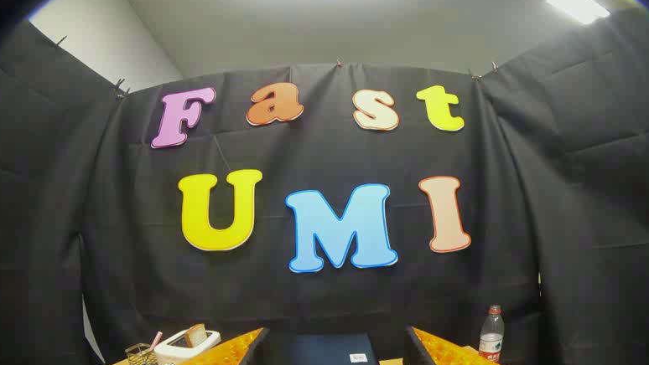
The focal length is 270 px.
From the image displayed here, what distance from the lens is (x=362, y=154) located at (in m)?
0.917

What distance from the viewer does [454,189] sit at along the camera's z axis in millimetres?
864

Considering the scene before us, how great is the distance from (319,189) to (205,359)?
2.580 feet

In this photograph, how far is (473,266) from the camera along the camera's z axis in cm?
77.1

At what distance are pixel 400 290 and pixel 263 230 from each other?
481mm

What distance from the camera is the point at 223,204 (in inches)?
33.33

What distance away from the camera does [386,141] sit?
3.080ft

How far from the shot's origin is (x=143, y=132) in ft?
3.070

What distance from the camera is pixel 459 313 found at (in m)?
0.713

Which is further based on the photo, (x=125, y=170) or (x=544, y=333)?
(x=125, y=170)

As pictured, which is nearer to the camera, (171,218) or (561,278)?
(561,278)

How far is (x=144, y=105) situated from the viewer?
3.253 feet

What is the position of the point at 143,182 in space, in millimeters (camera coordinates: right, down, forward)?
(-693, -29, 866)

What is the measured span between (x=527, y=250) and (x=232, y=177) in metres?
1.053

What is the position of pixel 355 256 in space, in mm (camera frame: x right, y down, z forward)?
(94, 256, 784)

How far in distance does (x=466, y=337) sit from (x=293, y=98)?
1.206 metres

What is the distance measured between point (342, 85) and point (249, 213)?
2.224 ft

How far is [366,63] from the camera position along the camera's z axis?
3.766 feet

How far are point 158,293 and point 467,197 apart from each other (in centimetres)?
115.5

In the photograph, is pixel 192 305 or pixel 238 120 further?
pixel 238 120

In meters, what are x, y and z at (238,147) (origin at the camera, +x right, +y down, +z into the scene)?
(-0.307, -0.150, 0.932)
